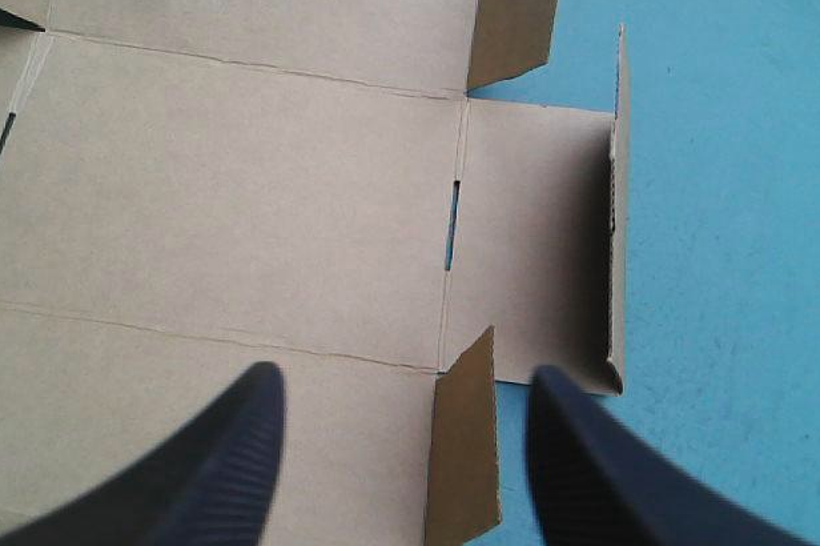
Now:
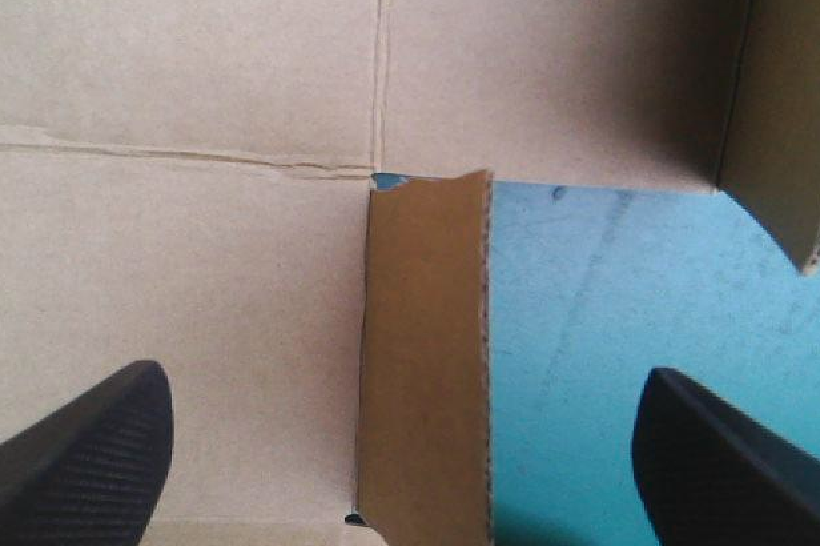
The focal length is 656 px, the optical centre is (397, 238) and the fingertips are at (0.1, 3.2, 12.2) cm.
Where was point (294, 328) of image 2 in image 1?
[393, 449]
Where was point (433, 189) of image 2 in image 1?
[466, 357]
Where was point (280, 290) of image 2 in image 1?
[387, 428]
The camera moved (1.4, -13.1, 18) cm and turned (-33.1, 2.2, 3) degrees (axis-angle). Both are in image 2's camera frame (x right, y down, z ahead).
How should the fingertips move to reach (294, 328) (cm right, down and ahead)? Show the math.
In image 1: (393, 449)
Lens distortion: small
Corrected for the turn = (393, 449) rotated by (33.1, -2.2, -3) degrees = (368, 60)
Parallax in y = 60 - 328 = -268 px
Pixels from centre = 60 - 238 = -178 px
Depth = (focal length * move down - pixels from centre * move ahead) / parallax = (656 * (-13.1) - (-178) * 18) / (-268) = (-8593.6 - (-3204)) / (-268) = -5389.6 / (-268) = 20.1 cm
Right of the camera = (x - centre x) * depth / focal length = (294 - 397) * 20.1 / 656 = -3.2 cm
Down from the camera = (y - centre y) * depth / focal length = (328 - 238) * 20.1 / 656 = 2.8 cm
From the fingertips = (right, down, depth) - fingertips = (-3.2, 2.8, 20.1) - (0.1, 3.2, 12.2) = (-3.3, -0.4, 7.9) cm
Would closing now pinch that exact spot? no
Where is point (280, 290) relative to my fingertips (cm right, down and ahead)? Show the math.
In image 1: (387, 428)
Lens distortion: small
Corrected for the turn = (387, 428) rotated by (33.1, -2.2, -3) degrees = (361, 39)
Parallax in y = 39 - 290 = -251 px
Pixels from centre = 39 - 238 = -199 px
Depth = (focal length * move down - pixels from centre * move ahead) / parallax = (656 * (-13.1) - (-199) * 18) / (-251) = (-8593.6 - (-3582)) / (-251) = -5011.6 / (-251) = 20.0 cm
Right of the camera = (x - centre x) * depth / focal length = (280 - 397) * 20.0 / 656 = -3.6 cm
Down from the camera = (y - centre y) * depth / focal length = (290 - 238) * 20.0 / 656 = 1.6 cm
From the fingertips = (right, down, depth) - fingertips = (-3.6, 1.6, 20.0) - (0.1, 3.2, 12.2) = (-3.7, -1.6, 7.8) cm
Would closing now pinch that exact spot? no
